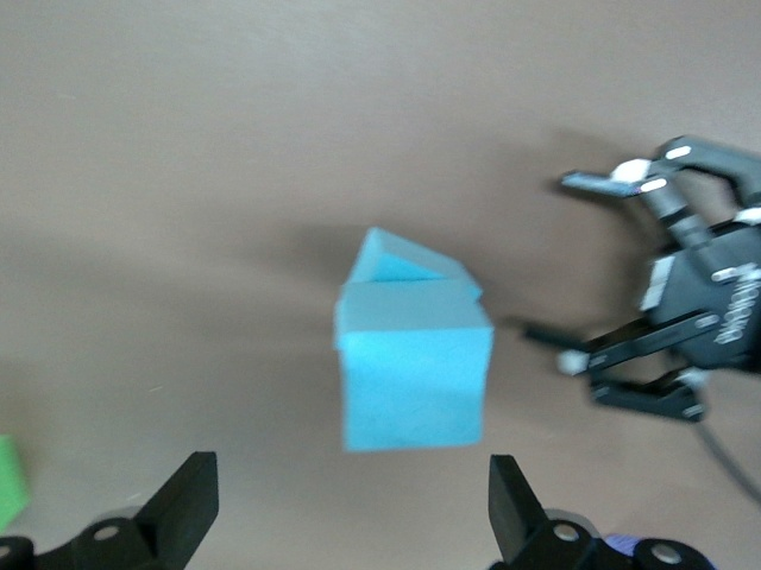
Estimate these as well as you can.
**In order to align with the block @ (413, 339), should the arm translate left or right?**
right

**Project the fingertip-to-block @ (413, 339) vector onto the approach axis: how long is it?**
roughly 3.0 centimetres

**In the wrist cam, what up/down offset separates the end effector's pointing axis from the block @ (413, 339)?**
4.0 centimetres up

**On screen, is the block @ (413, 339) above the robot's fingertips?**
yes

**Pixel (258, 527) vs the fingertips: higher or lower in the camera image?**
lower

